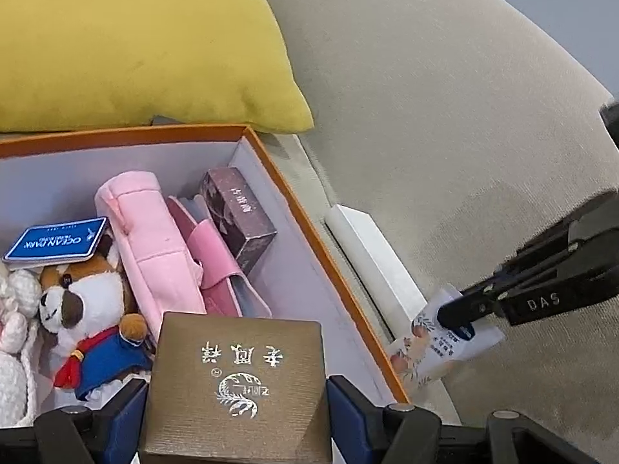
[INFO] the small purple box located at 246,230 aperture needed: 3 centimetres.
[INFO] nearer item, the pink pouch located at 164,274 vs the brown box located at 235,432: The brown box.
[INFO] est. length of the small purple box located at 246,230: 6 centimetres.
